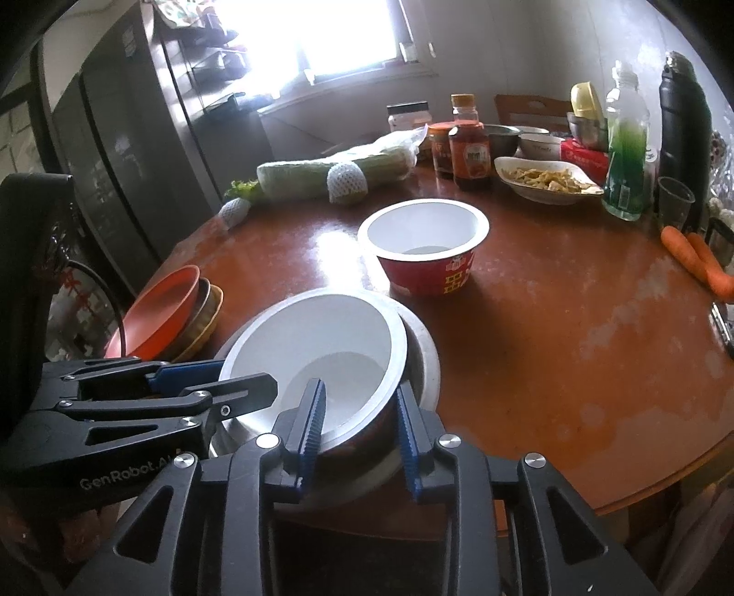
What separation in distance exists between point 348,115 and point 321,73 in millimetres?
306

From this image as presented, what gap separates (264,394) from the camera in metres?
0.139

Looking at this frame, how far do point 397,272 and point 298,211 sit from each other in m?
0.322

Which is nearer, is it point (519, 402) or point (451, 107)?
point (519, 402)

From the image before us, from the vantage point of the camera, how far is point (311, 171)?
43.1 centimetres

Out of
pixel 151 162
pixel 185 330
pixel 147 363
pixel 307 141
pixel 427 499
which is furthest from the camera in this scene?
pixel 307 141

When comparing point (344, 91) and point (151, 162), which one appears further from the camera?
point (344, 91)

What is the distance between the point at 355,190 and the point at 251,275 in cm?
19.2

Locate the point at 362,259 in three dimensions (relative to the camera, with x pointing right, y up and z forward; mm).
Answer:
(0, 59, 301)

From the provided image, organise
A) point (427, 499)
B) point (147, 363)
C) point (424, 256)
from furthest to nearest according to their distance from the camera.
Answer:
point (424, 256), point (147, 363), point (427, 499)

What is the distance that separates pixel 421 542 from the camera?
10.8cm

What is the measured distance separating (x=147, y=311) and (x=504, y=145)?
67.2 cm

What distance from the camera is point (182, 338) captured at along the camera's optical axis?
8.43 inches

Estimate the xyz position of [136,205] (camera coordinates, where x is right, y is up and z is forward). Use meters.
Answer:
(-0.998, 0.479, 0.882)

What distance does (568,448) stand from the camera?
0.389 feet

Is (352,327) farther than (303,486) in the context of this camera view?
Yes

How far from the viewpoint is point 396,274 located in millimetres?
217

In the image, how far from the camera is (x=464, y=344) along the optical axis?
7.60 inches

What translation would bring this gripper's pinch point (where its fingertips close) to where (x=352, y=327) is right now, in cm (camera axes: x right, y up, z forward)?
(-0.7, 2.8, 4.9)

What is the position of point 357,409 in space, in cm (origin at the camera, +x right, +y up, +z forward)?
(-0.3, -5.6, 16.0)

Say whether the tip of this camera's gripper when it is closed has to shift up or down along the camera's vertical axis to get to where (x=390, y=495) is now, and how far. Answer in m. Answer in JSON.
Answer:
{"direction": "down", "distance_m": 0.063}

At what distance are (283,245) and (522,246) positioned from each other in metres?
0.303

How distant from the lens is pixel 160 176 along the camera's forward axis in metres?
0.787

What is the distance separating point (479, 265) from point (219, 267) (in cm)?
35.4

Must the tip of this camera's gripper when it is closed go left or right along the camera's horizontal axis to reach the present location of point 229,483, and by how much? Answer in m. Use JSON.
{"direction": "left", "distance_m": 0.035}

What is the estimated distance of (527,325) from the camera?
18.9cm

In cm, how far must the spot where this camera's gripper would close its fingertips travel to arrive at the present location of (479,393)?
8.1
